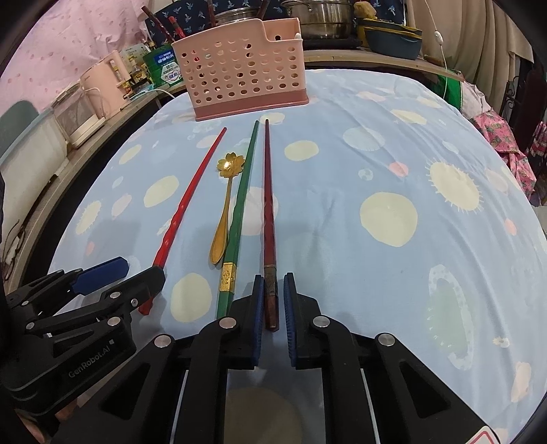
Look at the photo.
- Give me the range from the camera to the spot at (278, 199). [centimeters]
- I'd estimate 16.4 centimeters.
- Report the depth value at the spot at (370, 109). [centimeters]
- The spot at (370, 109) sits about 23.7 centimeters away.
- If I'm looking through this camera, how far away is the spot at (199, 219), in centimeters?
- Estimated at 16.8 centimeters.
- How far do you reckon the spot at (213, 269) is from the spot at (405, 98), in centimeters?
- Estimated: 39.3 centimeters.
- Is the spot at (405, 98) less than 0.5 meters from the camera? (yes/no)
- yes
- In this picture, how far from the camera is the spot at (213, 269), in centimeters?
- Depth: 13.8 centimeters.
